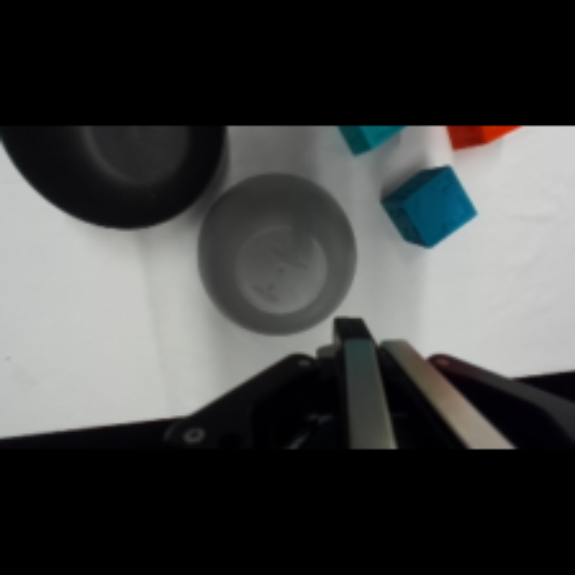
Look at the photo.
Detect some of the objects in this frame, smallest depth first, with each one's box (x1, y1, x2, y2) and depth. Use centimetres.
gray bowl: [200, 175, 357, 336], 28.6 cm
blue cube: [382, 167, 477, 249], 29.9 cm
black bowl: [0, 126, 226, 228], 30.3 cm

